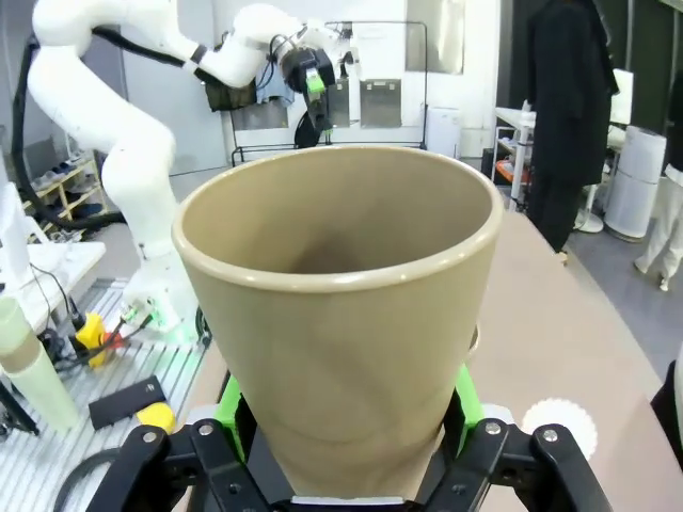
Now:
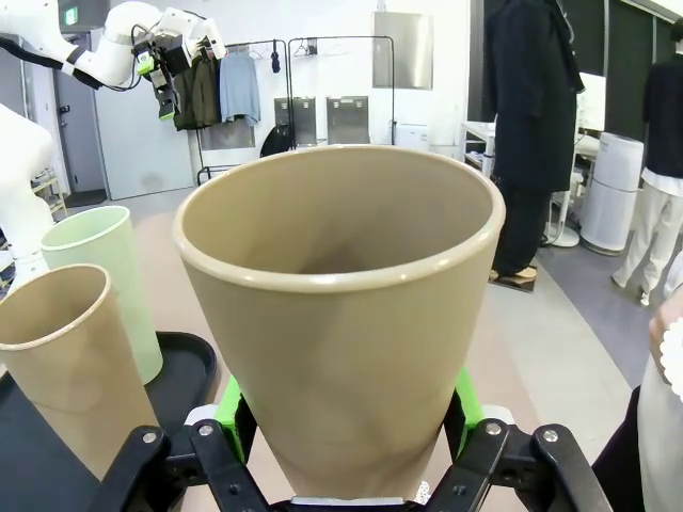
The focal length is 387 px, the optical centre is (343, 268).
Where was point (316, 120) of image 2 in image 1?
[349, 101]
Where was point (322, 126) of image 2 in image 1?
[355, 107]
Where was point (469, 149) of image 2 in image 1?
[501, 135]
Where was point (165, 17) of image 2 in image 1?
[309, 31]
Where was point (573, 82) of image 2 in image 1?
[609, 85]
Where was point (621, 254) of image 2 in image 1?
[642, 241]
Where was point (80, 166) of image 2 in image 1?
hidden
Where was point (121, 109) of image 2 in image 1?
[152, 89]
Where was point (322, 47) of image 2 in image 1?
[357, 31]
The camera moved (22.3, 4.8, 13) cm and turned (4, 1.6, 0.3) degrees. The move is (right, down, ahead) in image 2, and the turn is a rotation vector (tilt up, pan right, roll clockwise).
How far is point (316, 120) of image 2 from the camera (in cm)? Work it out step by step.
Same point in image 1: (349, 101)
Lens distortion: too large to triangulate
Depth ≈ 369.8 cm
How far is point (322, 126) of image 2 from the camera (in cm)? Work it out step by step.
Same point in image 1: (355, 107)
Lens distortion: too large to triangulate
Depth ≈ 373.5 cm
